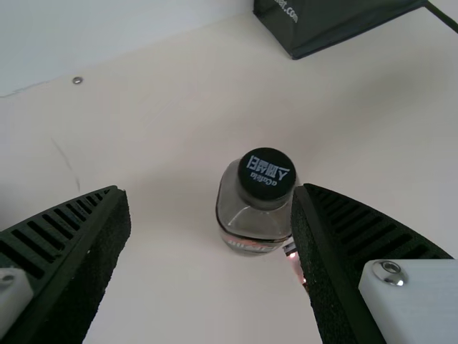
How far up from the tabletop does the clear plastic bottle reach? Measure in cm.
approximately 16.8 cm

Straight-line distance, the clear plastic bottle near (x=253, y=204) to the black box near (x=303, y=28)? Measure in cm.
approximately 33.9 cm

